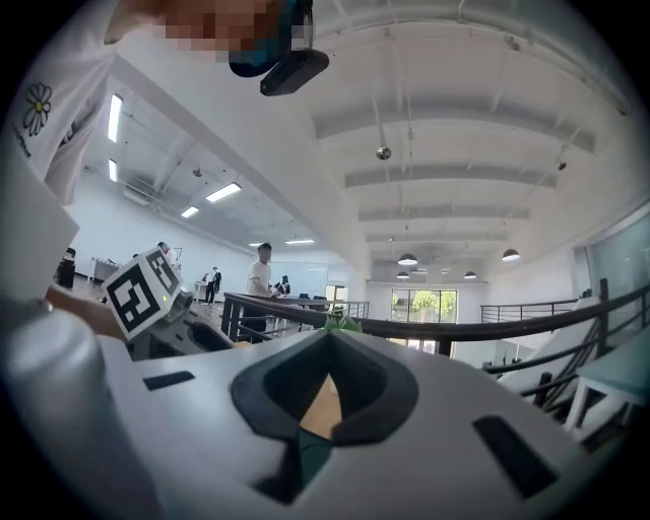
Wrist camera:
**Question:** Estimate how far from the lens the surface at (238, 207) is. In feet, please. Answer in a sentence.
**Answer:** It's roughly 15.1 feet from the lens.

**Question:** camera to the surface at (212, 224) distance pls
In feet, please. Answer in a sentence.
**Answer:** The surface at (212, 224) sits about 17.3 feet away.

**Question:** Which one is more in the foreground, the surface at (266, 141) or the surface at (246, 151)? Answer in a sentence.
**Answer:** Pretty sure it's the surface at (246, 151).

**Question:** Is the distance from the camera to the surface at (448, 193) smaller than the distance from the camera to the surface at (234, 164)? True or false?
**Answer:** False.

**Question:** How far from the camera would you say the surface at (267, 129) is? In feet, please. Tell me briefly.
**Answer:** 4.4 feet or so.

